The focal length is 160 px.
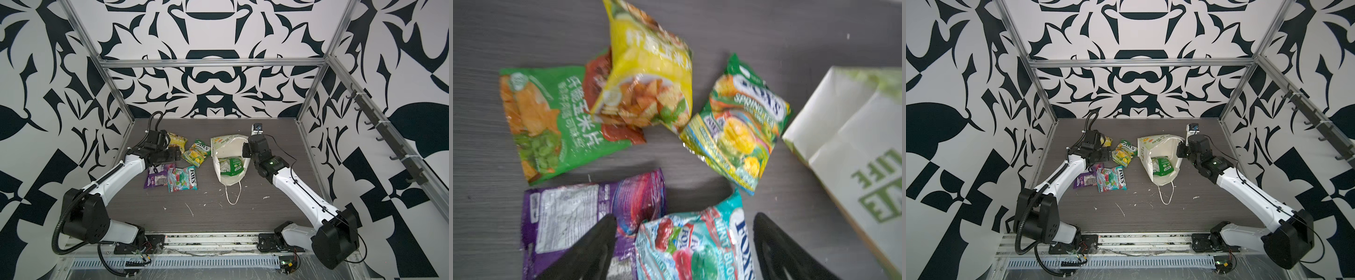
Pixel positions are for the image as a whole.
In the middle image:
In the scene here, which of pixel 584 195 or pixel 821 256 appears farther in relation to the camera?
pixel 821 256

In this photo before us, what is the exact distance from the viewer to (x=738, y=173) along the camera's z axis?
0.213 m

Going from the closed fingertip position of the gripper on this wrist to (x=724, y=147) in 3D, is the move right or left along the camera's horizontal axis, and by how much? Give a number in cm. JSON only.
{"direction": "right", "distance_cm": 5.5}

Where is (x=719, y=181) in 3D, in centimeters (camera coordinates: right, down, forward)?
(5.4, 6.6, 23.2)

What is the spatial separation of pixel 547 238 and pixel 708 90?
0.856ft

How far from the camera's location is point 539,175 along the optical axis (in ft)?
0.608

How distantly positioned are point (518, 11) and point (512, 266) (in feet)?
0.997

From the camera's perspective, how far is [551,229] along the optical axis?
6.52 inches

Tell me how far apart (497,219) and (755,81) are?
374 mm

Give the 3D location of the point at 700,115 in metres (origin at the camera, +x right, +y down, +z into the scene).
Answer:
(0.023, -0.023, 0.211)

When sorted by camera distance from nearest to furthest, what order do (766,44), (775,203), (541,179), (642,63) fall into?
(642,63), (541,179), (775,203), (766,44)

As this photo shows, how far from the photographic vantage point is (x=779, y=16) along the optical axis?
0.968ft

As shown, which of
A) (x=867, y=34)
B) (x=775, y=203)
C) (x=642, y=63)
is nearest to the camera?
(x=642, y=63)

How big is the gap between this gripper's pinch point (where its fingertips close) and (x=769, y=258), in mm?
47

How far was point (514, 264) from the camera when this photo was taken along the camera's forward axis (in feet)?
0.587

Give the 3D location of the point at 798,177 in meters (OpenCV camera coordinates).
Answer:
(0.188, 0.067, 0.256)

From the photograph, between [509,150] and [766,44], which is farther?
[766,44]

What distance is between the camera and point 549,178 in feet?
0.627

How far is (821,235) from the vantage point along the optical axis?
0.249m

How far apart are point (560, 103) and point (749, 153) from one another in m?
0.238

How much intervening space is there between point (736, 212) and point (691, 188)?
64mm

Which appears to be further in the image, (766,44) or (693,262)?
(766,44)

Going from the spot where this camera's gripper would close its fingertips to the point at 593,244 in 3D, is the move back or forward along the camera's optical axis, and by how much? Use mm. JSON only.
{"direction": "back", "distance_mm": 21}

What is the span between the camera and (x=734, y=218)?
19.4 centimetres

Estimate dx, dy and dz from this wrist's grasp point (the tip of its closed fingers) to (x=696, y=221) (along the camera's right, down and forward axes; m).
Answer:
(0.016, 0.047, 0.092)

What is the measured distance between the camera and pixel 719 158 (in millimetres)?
214

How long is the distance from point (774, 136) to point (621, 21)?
0.229m
